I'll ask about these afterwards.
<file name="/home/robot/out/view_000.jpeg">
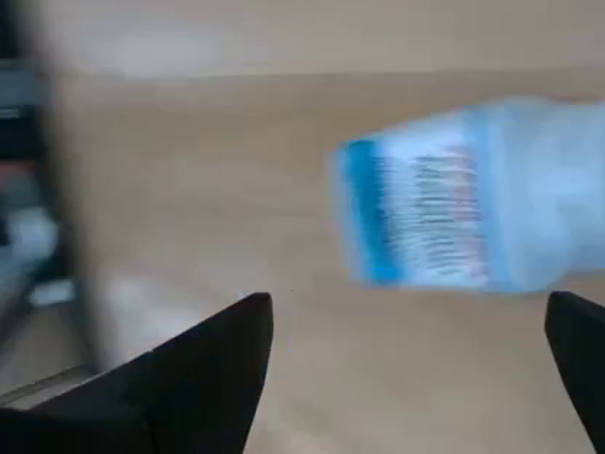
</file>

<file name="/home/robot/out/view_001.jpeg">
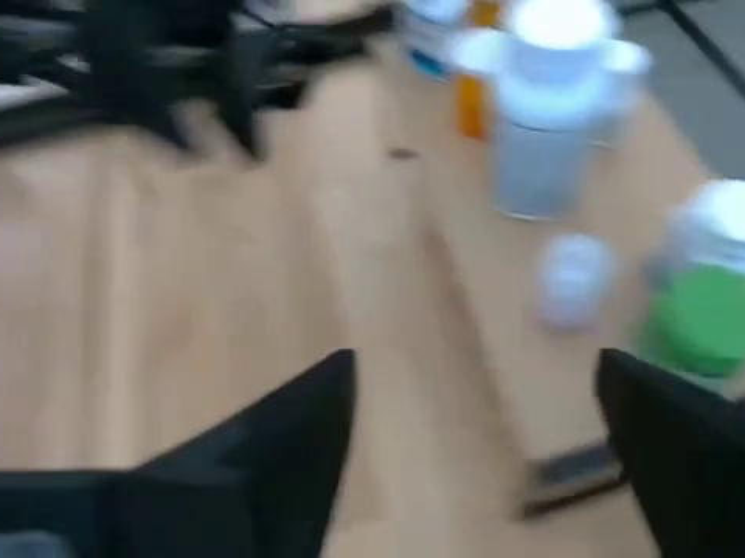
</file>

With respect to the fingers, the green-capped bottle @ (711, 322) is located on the right.
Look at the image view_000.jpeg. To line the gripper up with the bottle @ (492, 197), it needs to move 22mm right.
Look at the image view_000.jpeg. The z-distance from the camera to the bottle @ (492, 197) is 118mm.
